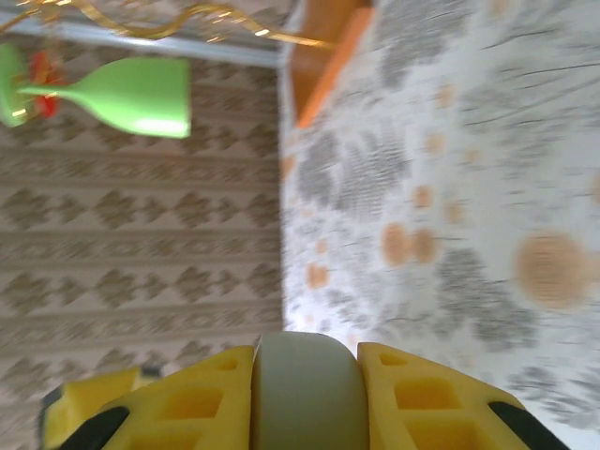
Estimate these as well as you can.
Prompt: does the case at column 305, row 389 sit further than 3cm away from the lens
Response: Yes

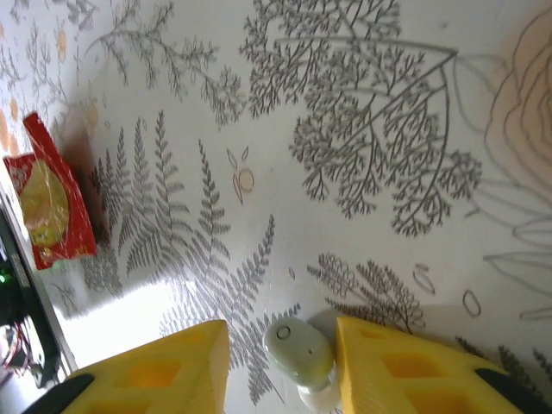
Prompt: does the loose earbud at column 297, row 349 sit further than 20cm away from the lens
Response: No

